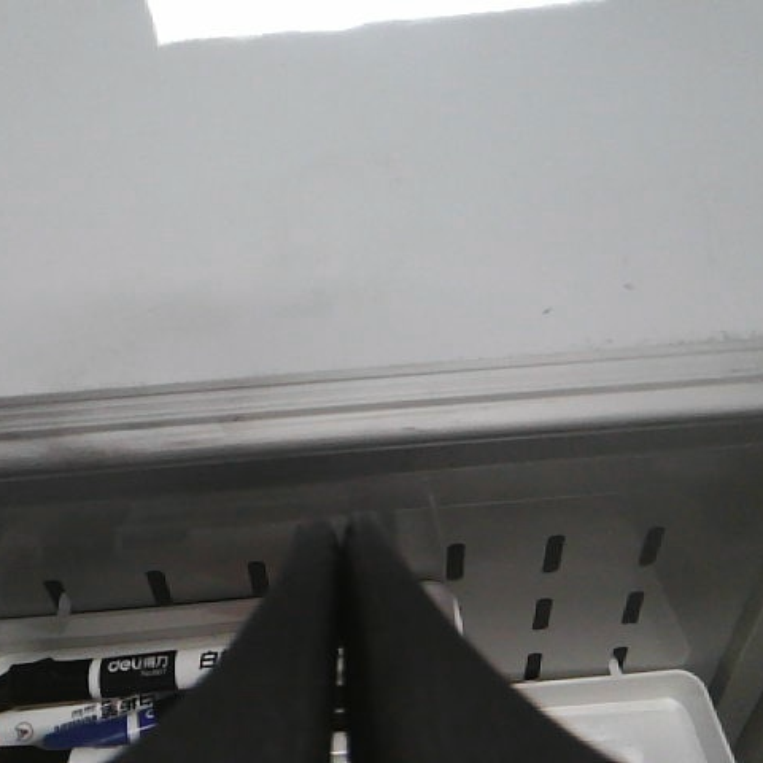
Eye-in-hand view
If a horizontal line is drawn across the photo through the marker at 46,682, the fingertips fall above it.
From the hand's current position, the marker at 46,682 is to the left.
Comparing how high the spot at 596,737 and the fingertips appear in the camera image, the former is lower.
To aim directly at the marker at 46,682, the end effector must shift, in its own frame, down.
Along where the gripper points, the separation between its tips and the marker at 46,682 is 0.14 m.
